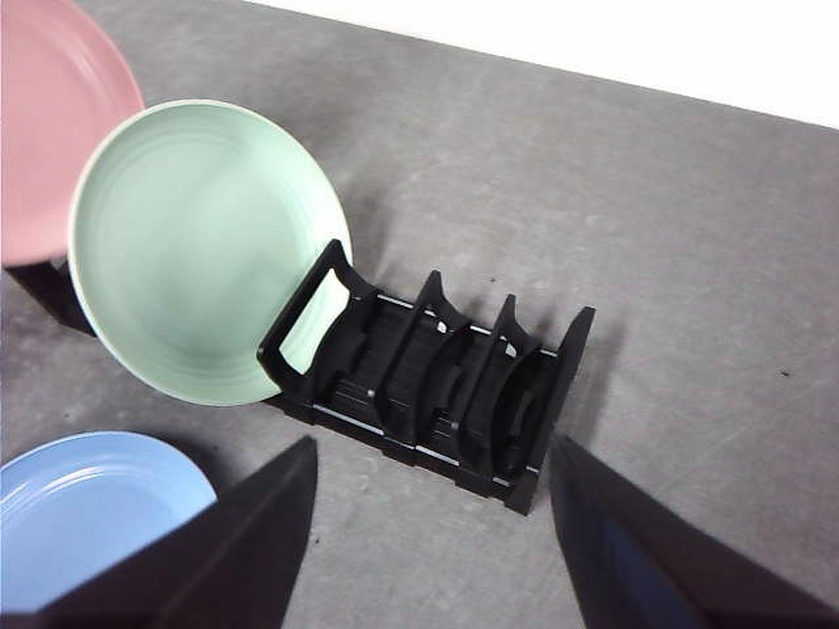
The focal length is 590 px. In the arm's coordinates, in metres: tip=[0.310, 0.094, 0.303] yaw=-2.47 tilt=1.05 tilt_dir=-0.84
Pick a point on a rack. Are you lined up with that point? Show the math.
Rack: pixel (433, 380)
Spot straight below the gripper: below the image
Gap right in the image ~ -0.022 m
Gap up in the image ~ 0.170 m
Image right, in the arm's axes = (cos(yaw), sin(yaw)) = (cos(-2.47), sin(-2.47)) = (-0.783, -0.622)
Image up, in the arm's axes = (-sin(yaw), cos(yaw)) = (0.622, -0.783)
Move = gap right * image right + gap up * image up = -0.022 * (-0.783, -0.622) + 0.170 * (0.622, -0.783) = (0.123, -0.119) m
Target = tip + move = (0.310, 0.094) + (0.123, -0.119) = (0.433, -0.025) m
Distance to move = sqrt(0.123**2 + (-0.119)**2) = 0.171 m
Lined up (within 0.02 m)? 0.171 >= 0.02, so no
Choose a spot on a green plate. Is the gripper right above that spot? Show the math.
Green plate: pixel (198, 250)
Spot straight below the gripper: below the image
Gap right in the image ~ -0.175 m
Gap up in the image ~ 0.230 m
Image right, in the arm's axes = (cos(yaw), sin(yaw)) = (cos(-2.47), sin(-2.47)) = (-0.783, -0.622)
Image up, in the arm's axes = (-sin(yaw), cos(yaw)) = (0.622, -0.783)
Move = gap right * image right + gap up * image up = -0.175 * (-0.783, -0.622) + 0.230 * (0.622, -0.783) = (0.280, -0.071) m
Target = tip + move = (0.310, 0.094) + (0.280, -0.071) = (0.590, 0.023) m
Distance to move = sqrt(0.280**2 + (-0.071)**2) = 0.289 m
Lined up (within 0.02 m)? 0.289 >= 0.02, so no
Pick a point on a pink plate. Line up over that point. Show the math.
Pink plate: pixel (53, 118)
Spot straight below the gripper: below the image
Gap right in the image ~ -0.275 m
Gap up in the image ~ 0.305 m
Image right, in the arm's axes = (cos(yaw), sin(yaw)) = (cos(-2.47), sin(-2.47)) = (-0.783, -0.622)
Image up, in the arm's axes = (-sin(yaw), cos(yaw)) = (0.622, -0.783)
Move = gap right * image right + gap up * image up = -0.275 * (-0.783, -0.622) + 0.305 * (0.622, -0.783) = (0.405, -0.068) m
Target = tip + move = (0.310, 0.094) + (0.405, -0.068) = (0.715, 0.026) m
Distance to move = sqrt(0.405**2 + (-0.068)**2) = 0.411 m
Lined up already (within 0.02 m)? 0.411 >= 0.02, so no
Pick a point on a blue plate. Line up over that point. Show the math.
Blue plate: pixel (79, 513)
Spot straight below the gripper: below the image
Gap right in the image ~ -0.257 m
Gap up in the image ~ 0.085 m
Image right, in the arm's axes = (cos(yaw), sin(yaw)) = (cos(-2.47), sin(-2.47)) = (-0.783, -0.622)
Image up, in the arm's axes = (-sin(yaw), cos(yaw)) = (0.622, -0.783)
Move = gap right * image right + gap up * image up = -0.257 * (-0.783, -0.622) + 0.085 * (0.622, -0.783) = (0.254, 0.093) m
Target = tip + move = (0.310, 0.094) + (0.254, 0.093) = (0.564, 0.187) m
Distance to move = sqrt(0.254**2 + 0.093**2) = 0.270 m
Lined up already (within 0.02 m)? 0.270 >= 0.02, so no
